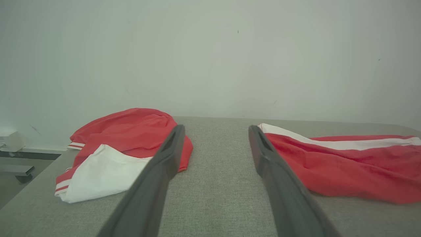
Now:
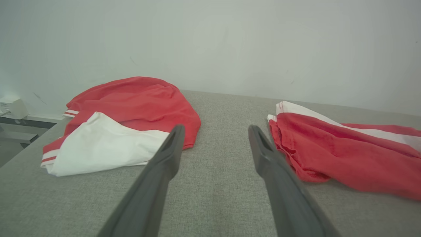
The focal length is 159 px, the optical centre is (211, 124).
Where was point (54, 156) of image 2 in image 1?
[67, 185]
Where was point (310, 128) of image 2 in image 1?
[285, 146]
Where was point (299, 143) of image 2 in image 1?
hidden
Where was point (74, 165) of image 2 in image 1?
[84, 192]
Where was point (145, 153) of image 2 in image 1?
hidden
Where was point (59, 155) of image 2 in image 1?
[71, 184]
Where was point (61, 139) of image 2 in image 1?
[71, 170]
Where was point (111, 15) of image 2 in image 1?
[108, 54]
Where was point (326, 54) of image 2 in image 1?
[300, 77]
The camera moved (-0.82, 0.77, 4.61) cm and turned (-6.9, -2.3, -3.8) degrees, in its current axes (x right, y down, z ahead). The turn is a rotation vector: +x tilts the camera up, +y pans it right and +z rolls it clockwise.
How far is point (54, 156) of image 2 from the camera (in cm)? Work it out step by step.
Same point in image 1: (67, 185)
Lens distortion: too large to triangulate
Depth: about 18.8 cm
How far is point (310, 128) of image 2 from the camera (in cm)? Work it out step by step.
Same point in image 1: (285, 146)
Lens distortion: small
With the camera's turn undone = (285, 146) rotated by (6.9, 2.3, 3.8) degrees = (291, 132)
Disparity in x = 291 - 310 = -19 px
Pixels from centre = 291 - 211 = 80 px
Depth = (focal length * move right - pixels from centre * move ahead) / disparity = (159 * (-0.82) - 80 * 4.61) / (-19) = (-130.38 - 368.8) / (-19) = -499.18 / (-19) = 26.3 cm
